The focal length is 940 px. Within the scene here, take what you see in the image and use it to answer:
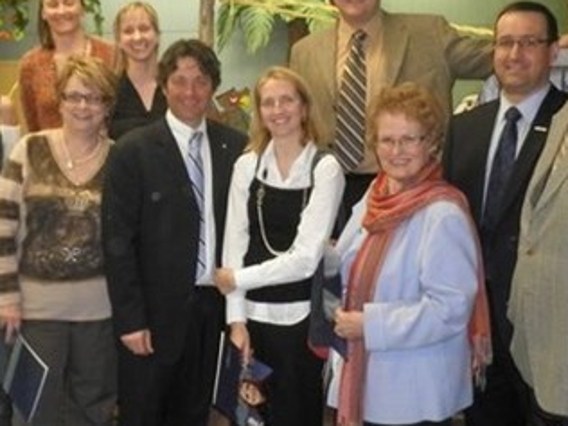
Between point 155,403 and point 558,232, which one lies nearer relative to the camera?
point 558,232

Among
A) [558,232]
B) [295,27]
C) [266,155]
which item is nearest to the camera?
[558,232]

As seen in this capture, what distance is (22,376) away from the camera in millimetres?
2662

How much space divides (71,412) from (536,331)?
139 cm

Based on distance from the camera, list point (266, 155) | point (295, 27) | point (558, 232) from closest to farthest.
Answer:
point (558, 232)
point (266, 155)
point (295, 27)

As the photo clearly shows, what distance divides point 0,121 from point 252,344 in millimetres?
1162

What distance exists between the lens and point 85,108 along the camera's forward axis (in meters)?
2.66

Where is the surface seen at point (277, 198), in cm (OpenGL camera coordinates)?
(-2, 4, -249)

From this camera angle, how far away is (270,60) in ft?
34.5

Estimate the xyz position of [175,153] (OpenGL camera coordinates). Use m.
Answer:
(-0.31, 0.17, -2.62)

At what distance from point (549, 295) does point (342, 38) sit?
119 cm

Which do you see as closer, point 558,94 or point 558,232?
point 558,232

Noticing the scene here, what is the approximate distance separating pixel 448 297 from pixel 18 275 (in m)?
1.26

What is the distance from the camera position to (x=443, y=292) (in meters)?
2.17

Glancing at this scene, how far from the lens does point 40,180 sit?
269 centimetres

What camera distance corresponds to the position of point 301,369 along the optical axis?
2494 millimetres

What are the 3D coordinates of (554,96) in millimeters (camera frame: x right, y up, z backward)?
(716, 311, -2593)

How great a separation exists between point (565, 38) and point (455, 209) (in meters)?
0.83

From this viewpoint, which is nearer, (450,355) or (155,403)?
(450,355)

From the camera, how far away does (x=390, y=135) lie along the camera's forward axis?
2.27 metres

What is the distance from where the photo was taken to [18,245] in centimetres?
272

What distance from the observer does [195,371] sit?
2.70m

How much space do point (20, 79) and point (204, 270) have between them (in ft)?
3.44
